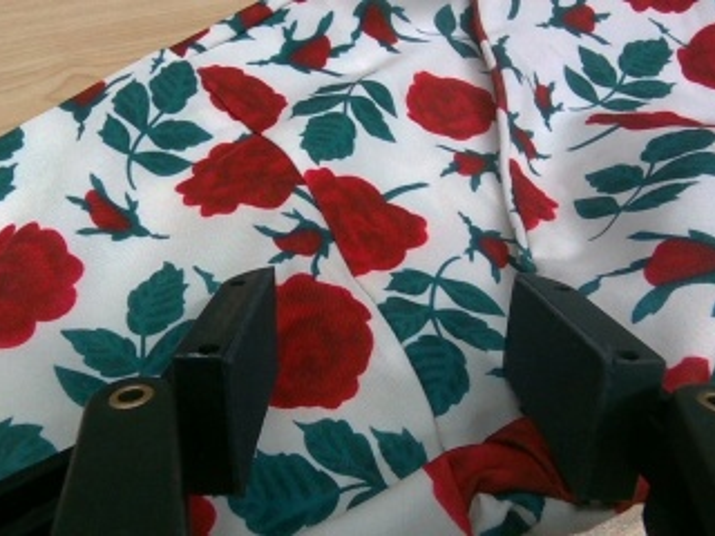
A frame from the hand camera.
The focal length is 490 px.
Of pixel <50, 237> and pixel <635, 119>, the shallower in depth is pixel <50, 237>.
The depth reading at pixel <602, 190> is 13 cm.
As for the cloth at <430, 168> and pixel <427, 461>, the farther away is the cloth at <430, 168>.
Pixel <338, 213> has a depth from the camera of 13 cm.
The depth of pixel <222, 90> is 15 cm.
